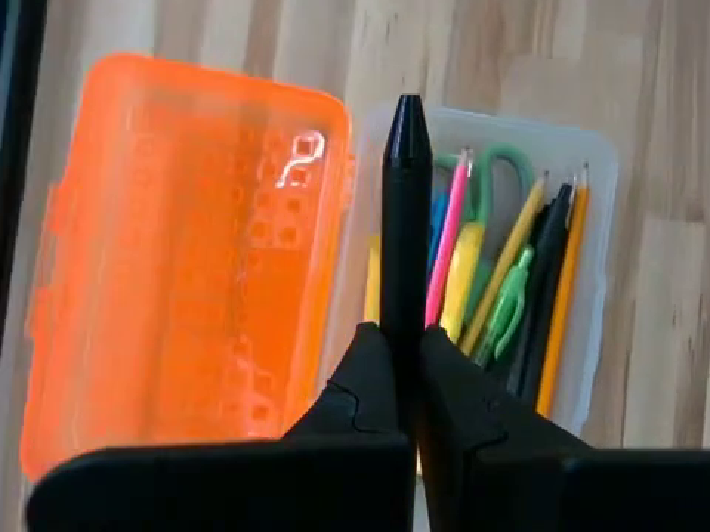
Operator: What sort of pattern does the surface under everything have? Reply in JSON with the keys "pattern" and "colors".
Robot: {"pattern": "wood grain in parallel strips", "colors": ["light tan", "brown"]}
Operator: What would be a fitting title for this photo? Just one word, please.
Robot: Stationery
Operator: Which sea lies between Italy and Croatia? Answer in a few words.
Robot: The Adriatic Sea
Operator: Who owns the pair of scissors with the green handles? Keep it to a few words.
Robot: Can't tell from the photo.
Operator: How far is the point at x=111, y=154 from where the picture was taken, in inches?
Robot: 10.4 inches or so.
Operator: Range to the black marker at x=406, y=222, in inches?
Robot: Maybe 3.7 inches.
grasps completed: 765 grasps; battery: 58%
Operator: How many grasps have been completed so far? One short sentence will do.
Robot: 765 grasps have been completed so far.
